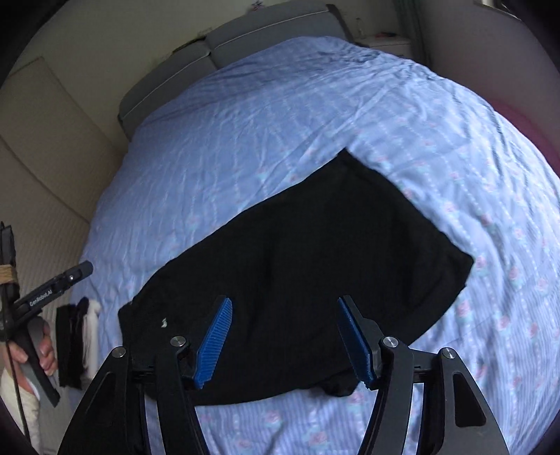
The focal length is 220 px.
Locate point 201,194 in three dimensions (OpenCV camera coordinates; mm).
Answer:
(-181, -102, 433)

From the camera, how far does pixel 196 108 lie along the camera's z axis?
82.5 centimetres

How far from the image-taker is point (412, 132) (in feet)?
1.04

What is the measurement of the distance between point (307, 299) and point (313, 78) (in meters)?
0.72

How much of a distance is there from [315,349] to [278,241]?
15.7 centimetres

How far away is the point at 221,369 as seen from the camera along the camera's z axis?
243 millimetres

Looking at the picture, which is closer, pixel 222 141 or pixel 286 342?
pixel 286 342

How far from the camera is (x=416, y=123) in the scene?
326 millimetres

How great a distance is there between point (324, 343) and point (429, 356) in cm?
17.6

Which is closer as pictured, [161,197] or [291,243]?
[291,243]

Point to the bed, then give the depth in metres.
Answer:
[244,147], 0.463 metres

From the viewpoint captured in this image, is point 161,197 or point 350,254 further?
point 161,197

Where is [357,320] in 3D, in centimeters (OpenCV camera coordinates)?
(3.3, 3.5, 8.8)

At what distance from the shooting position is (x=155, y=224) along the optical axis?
1.486 feet

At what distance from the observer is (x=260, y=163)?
41.1 cm

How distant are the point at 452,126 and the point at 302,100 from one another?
395 mm

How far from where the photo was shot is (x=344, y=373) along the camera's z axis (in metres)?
0.19

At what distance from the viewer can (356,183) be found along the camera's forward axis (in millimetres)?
307
